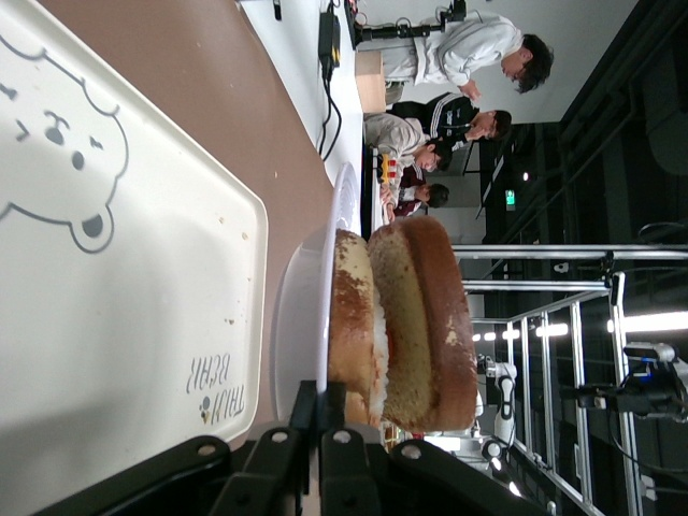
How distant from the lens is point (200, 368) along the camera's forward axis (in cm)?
38.1

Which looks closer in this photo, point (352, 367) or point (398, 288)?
point (352, 367)

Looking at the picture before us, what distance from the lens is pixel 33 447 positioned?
0.699 feet

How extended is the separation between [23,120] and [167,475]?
0.202 m

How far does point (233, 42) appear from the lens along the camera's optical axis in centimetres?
45.4

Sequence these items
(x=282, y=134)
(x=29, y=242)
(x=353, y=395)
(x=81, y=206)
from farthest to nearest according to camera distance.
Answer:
(x=282, y=134), (x=81, y=206), (x=29, y=242), (x=353, y=395)

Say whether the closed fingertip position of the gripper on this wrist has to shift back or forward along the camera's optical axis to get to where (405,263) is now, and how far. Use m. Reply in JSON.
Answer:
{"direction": "forward", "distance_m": 0.023}

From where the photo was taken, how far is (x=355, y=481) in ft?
0.303

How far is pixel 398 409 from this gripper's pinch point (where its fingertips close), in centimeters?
4.0

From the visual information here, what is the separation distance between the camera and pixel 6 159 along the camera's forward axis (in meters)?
0.199

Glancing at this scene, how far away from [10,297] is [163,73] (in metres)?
0.211

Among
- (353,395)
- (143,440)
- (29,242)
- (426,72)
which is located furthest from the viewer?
(426,72)

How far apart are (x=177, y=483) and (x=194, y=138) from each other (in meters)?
0.336

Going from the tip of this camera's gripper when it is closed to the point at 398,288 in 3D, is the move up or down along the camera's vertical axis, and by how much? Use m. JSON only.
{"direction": "up", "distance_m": 0.051}

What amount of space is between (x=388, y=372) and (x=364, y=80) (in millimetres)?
1486

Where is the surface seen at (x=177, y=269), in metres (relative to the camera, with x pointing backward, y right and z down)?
(-0.345, -0.141, 0.005)

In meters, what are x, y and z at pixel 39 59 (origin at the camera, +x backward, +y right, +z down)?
(-0.216, -0.161, -0.106)

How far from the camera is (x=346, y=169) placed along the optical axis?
22.9cm

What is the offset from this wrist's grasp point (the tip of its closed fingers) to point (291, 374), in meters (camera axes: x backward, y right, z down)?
(-0.010, -0.013, -0.015)

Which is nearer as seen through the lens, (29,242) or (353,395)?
(353,395)

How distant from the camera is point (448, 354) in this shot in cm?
16.8

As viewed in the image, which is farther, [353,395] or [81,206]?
[81,206]

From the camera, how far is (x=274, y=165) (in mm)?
590

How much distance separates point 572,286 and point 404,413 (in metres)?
2.042

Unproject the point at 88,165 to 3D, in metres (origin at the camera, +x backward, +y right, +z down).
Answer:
(-0.249, -0.156, -0.059)

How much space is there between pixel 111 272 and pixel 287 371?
0.162 meters

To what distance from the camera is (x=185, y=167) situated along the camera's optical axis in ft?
1.155
